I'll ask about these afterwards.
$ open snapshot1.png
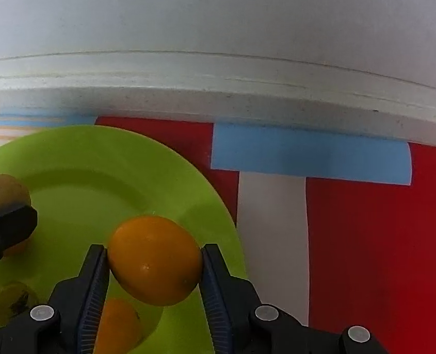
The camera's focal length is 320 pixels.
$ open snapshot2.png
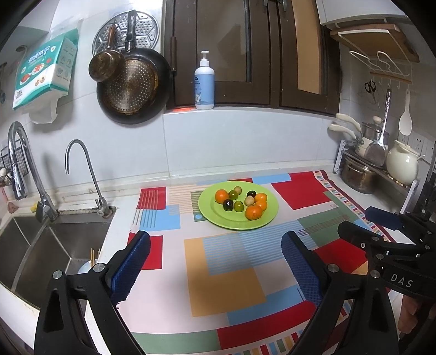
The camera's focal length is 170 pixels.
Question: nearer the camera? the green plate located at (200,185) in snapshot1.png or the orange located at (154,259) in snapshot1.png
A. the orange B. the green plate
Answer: A. the orange

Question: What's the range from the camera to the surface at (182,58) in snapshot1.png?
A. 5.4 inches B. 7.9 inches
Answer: B. 7.9 inches

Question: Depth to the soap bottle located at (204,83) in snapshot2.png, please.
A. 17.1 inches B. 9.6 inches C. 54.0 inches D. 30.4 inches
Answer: A. 17.1 inches

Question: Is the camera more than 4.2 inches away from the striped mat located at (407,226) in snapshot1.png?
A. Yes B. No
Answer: A. Yes

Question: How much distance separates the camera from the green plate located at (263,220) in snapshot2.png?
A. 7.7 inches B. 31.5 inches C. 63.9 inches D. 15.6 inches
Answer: D. 15.6 inches

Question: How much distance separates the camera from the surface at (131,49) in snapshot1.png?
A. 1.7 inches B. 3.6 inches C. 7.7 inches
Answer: C. 7.7 inches

